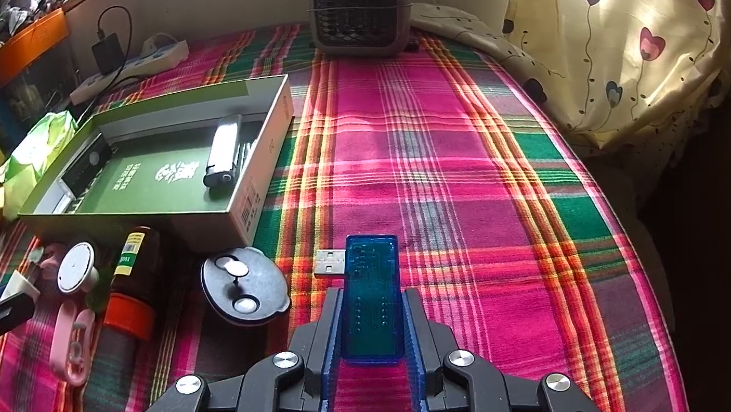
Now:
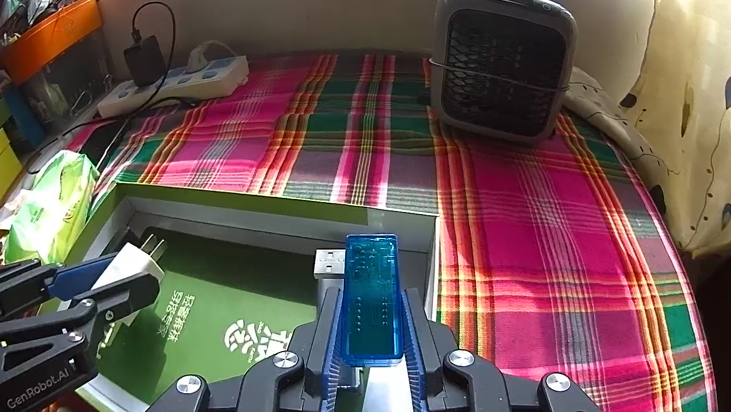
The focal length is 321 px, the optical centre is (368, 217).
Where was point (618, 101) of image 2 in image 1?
[499, 29]
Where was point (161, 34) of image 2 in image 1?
[120, 32]
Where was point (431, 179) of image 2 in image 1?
[306, 81]
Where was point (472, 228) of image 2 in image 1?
[329, 98]
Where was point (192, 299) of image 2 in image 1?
[139, 165]
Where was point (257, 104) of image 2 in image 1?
[193, 67]
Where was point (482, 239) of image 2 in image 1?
[335, 102]
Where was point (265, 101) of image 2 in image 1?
[199, 65]
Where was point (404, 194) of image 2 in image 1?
hidden
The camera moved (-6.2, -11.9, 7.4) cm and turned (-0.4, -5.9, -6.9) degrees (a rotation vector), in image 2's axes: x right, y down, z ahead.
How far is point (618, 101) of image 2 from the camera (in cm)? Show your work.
Same point in image 1: (499, 29)
Lens distortion: too large to triangulate
Estimated depth ≈ 33.4 cm
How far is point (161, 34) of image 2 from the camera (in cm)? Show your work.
Same point in image 1: (120, 32)
Lens distortion: too large to triangulate
Estimated depth ≈ 39.9 cm
